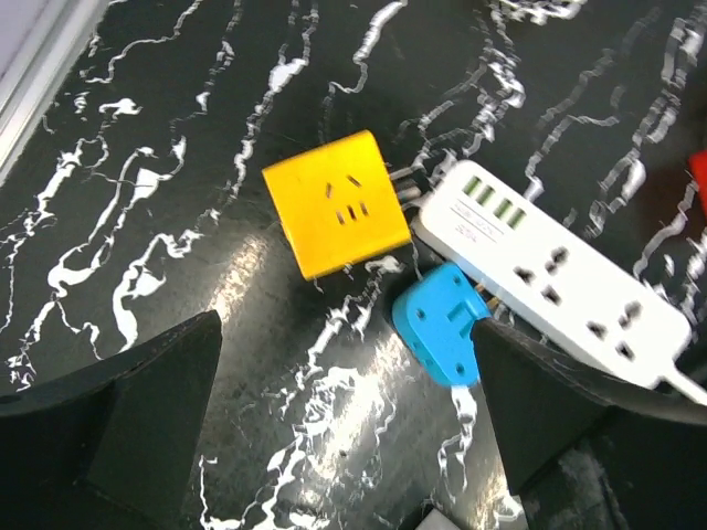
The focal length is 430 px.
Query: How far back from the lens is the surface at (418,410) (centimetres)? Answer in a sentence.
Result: The surface at (418,410) is at a depth of 28.1 centimetres.
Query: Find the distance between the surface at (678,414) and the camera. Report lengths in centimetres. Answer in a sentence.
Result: Measured from the camera, the surface at (678,414) is 6.9 centimetres away.
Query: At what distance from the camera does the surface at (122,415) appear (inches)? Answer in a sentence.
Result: The surface at (122,415) is at a depth of 3.3 inches.
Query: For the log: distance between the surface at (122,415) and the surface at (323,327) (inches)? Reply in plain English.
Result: Straight-line distance, the surface at (122,415) to the surface at (323,327): 7.6 inches.
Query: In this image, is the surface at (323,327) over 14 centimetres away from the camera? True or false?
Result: true
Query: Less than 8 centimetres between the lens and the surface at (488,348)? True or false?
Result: false
